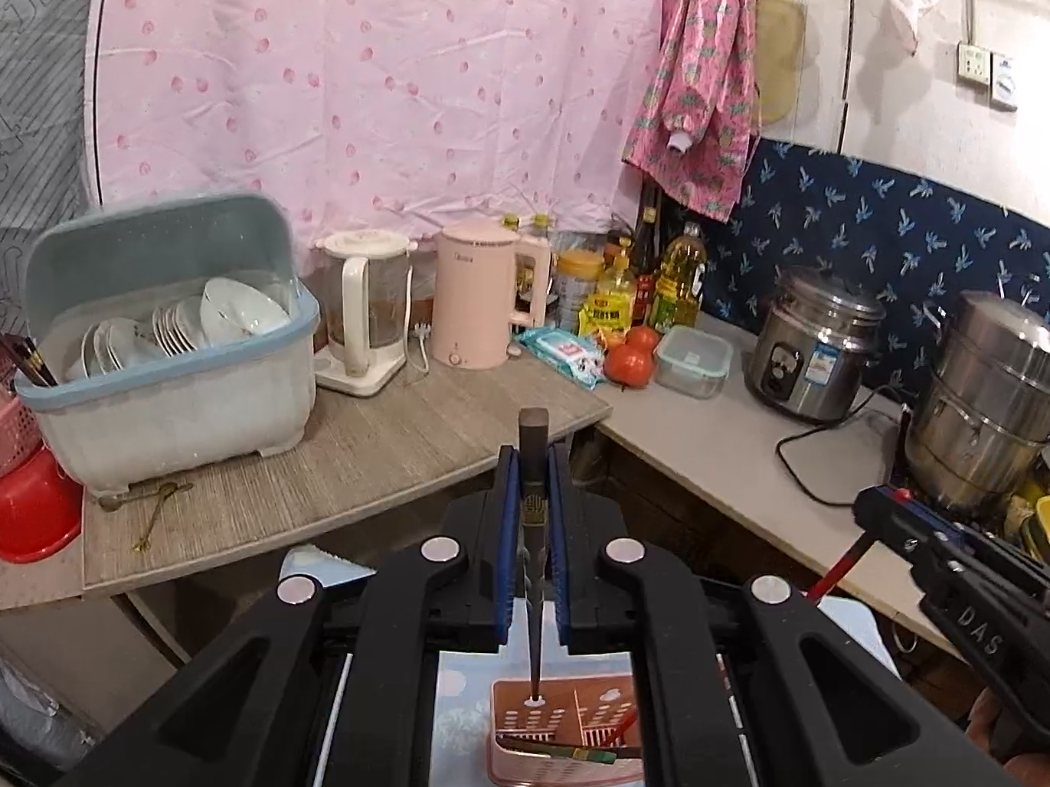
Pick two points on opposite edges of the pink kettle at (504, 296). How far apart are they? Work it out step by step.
Physical size ~ 18.7 cm
Opposite edges: (435, 291), (545, 299)
Size in the image = sqrt((545 - 435)**2 + (299 - 291)**2) = 110 px
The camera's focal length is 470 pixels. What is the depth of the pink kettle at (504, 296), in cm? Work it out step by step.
Distance = focal length * physical size / size in the image = 470 * 18.7 / 110 = 79.9 cm
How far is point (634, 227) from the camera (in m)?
1.125
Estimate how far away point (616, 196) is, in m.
1.134
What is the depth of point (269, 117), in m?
0.552
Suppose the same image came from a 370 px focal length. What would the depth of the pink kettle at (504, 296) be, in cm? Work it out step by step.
Distance = focal length * physical size / size in the image = 370 * 18.7 / 110 = 62.9 cm
